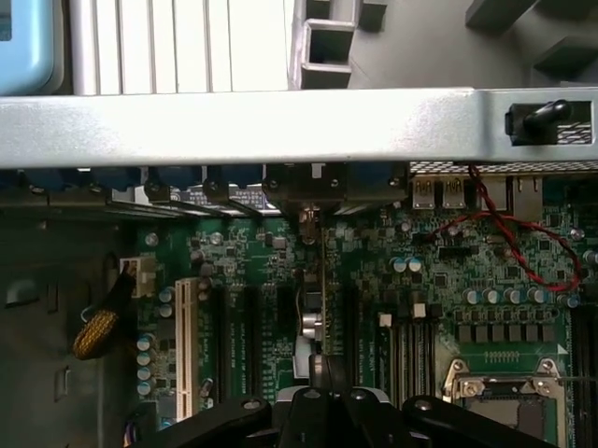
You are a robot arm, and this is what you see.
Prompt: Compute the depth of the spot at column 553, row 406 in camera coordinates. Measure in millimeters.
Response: ~228 millimeters

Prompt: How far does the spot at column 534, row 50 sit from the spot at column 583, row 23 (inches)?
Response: ~1.5 inches

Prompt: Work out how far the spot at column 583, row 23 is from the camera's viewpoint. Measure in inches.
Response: ~9.7 inches

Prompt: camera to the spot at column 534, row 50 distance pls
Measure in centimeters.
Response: ~24.6 centimeters

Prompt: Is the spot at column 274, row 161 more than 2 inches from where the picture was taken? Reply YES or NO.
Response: YES

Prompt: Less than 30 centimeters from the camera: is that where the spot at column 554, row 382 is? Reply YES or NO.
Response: YES

